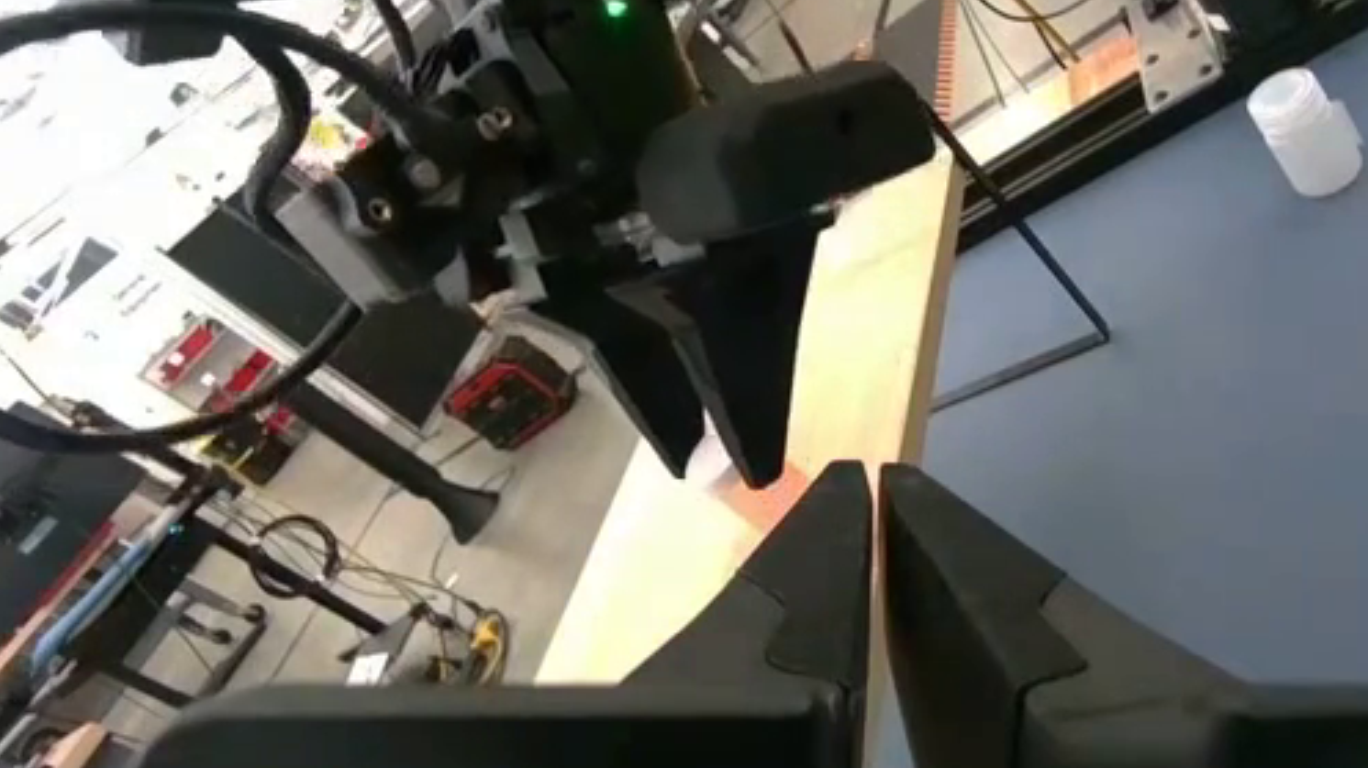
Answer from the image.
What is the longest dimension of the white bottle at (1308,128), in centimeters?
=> Lengthwise, the white bottle at (1308,128) comes in at around 6.7cm.
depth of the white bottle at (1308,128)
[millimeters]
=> Along the camera's viewing axis, the white bottle at (1308,128) is 432mm out.
